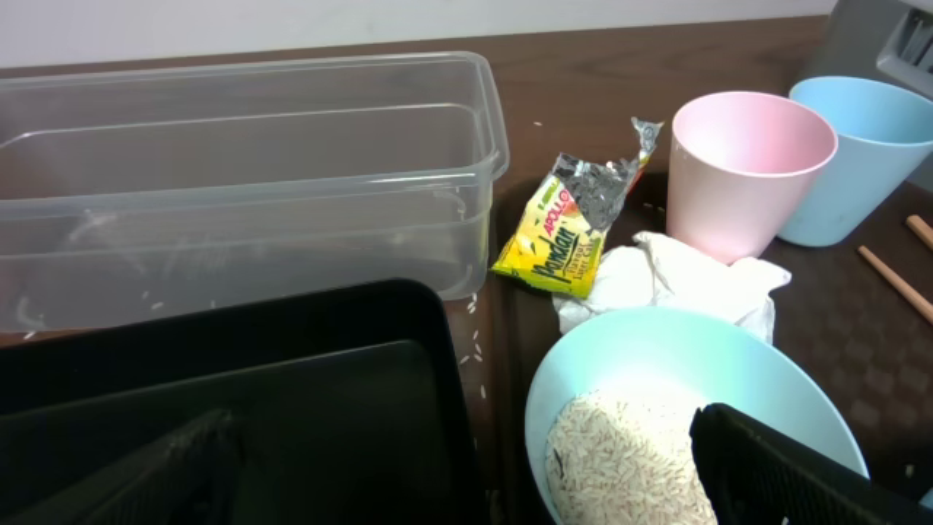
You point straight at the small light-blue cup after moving 8 in to the right and 1 in up.
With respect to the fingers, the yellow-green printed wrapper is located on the right.
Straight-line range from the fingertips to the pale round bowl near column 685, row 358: 6 in.
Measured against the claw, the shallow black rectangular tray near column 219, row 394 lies left.
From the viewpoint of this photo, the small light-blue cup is 10 in away.
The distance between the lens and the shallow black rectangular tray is 9 in.
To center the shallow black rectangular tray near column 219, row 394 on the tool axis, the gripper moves 5 in to the left and 4 in down.
